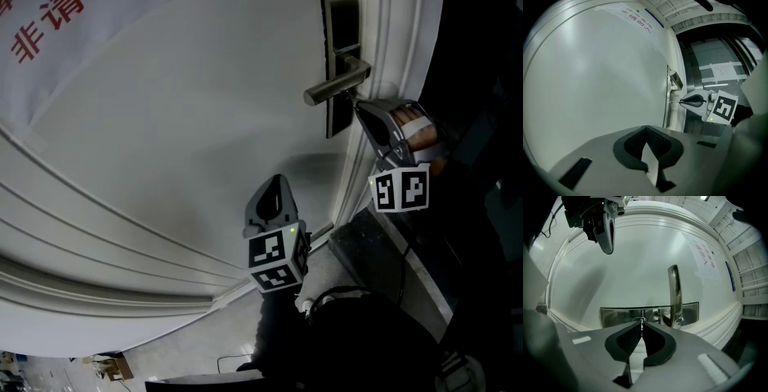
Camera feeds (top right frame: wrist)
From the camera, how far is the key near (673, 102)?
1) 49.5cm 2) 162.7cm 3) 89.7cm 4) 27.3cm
4) 27.3cm
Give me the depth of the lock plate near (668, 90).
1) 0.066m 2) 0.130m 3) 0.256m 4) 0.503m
3) 0.256m
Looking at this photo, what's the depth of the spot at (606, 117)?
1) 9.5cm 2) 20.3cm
1) 9.5cm
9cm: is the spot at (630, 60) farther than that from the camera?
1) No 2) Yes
2) Yes
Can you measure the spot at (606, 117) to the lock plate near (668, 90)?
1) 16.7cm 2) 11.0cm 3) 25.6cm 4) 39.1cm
3) 25.6cm
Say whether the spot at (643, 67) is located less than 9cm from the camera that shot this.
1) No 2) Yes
1) No
